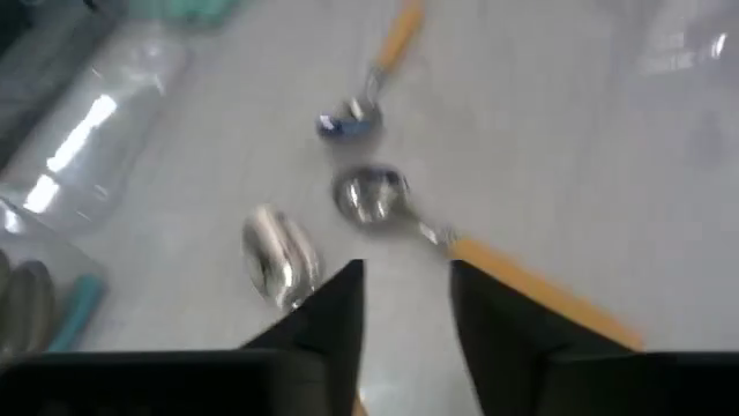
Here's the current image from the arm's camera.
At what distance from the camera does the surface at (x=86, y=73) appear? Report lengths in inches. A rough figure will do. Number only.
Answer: 16
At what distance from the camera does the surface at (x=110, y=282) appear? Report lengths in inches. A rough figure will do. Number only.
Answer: 10
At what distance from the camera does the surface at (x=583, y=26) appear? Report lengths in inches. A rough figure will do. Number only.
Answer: 11
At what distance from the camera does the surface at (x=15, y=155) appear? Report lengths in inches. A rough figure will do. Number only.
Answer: 14
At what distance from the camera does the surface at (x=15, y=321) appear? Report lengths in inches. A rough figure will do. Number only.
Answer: 9
